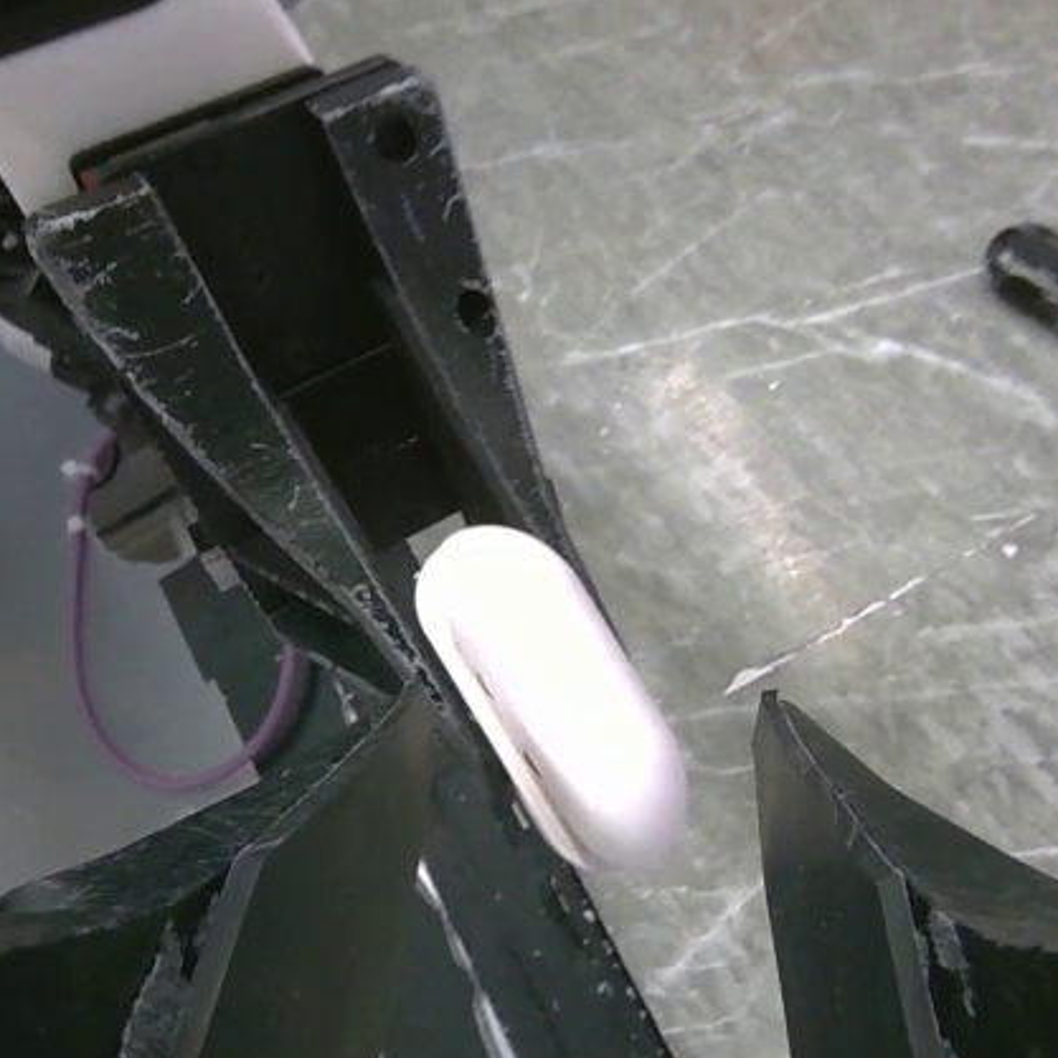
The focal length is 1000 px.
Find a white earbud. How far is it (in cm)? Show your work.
Pixel: (584, 742)
Edge pixels: (461, 530), (651, 863)
Apparent size = sqrt((651 - 461)^2 + (863 - 530)^2) = 383 px
Real size: about 6.8 cm
Depth = focal length * real size / apparent size = 1000 * 6.8 / 383 = 17.8 cm
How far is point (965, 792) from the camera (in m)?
0.453
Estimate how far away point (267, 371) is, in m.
0.202
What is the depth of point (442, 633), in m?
0.178
